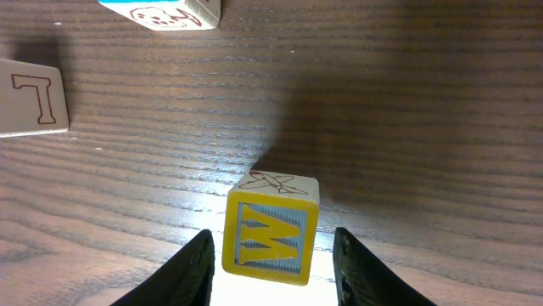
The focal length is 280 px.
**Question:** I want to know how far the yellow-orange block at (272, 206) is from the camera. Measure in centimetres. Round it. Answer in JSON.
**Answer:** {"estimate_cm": 9}

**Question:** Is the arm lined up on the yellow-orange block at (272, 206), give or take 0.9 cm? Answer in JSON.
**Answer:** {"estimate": false}

